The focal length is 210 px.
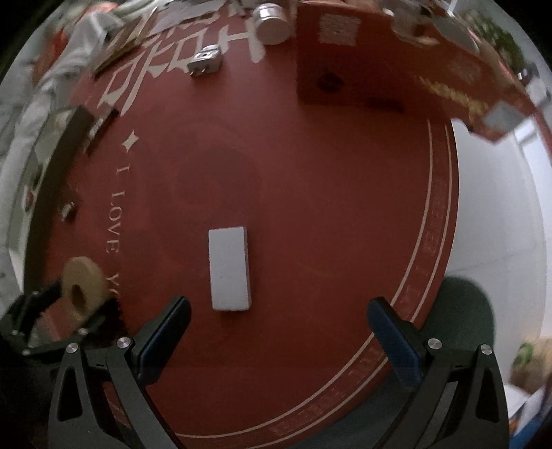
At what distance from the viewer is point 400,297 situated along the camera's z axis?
4.83 inches

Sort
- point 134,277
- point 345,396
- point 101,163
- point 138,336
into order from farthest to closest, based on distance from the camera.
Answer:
point 101,163 > point 134,277 > point 345,396 > point 138,336

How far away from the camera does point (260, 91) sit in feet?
0.506

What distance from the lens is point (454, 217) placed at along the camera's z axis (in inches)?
4.98

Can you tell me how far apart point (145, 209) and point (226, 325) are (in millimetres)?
108

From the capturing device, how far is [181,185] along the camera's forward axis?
0.477ft

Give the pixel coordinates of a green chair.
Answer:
(459, 311)

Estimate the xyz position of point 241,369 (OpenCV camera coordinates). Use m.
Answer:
(-0.025, 0.091, 0.123)

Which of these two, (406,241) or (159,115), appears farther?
(159,115)

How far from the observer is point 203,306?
13.1 cm

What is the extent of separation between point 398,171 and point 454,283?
0.098m

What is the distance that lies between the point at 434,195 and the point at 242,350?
181mm

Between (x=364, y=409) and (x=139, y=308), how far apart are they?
191 mm

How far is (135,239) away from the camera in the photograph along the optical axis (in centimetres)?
14.2

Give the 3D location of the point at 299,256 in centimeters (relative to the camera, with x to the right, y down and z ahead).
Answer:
(1.3, 1.3, 13.2)

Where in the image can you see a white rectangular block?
(229, 268)

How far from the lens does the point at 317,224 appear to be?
134mm

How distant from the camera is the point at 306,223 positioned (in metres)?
0.135

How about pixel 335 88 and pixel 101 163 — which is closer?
pixel 335 88

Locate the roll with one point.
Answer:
(86, 276)
